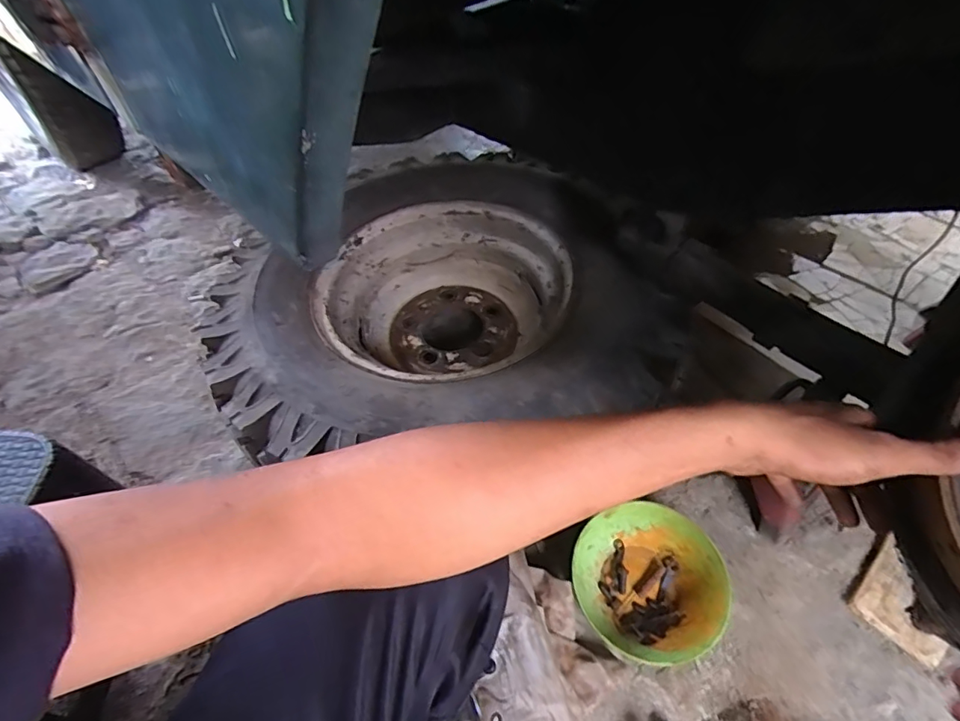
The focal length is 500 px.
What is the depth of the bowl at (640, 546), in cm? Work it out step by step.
Edge pixels: (652, 501), (652, 666)
True size ≈ 22.7 cm
Size in the image = 666 − 501 = 165 px
Distance from the camera = focal length × true size ÷ size in the image = 500 × 22.7 ÷ 165 = 68.8 cm
